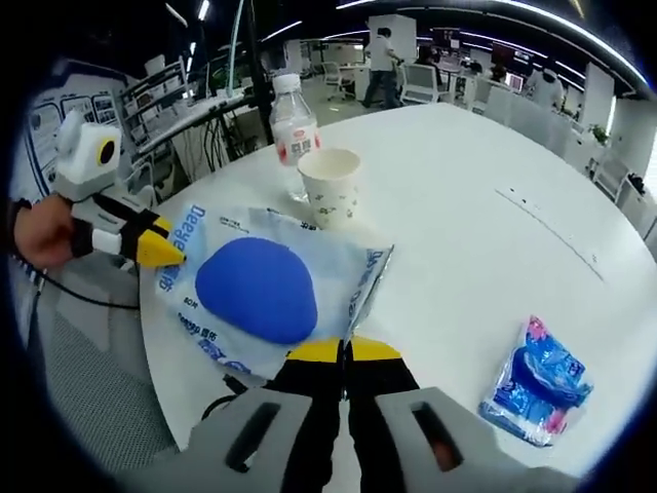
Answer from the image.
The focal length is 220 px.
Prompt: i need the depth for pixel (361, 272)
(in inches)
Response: 6.0 in

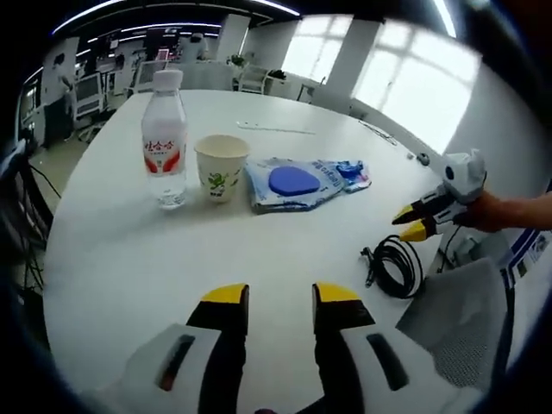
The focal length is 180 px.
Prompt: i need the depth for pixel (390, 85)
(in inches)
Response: 75.6 in

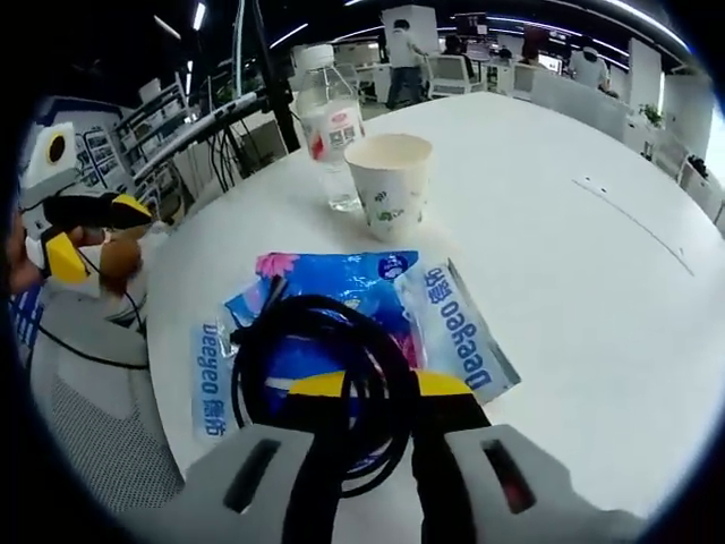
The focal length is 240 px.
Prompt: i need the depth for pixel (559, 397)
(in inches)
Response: 4.1 in

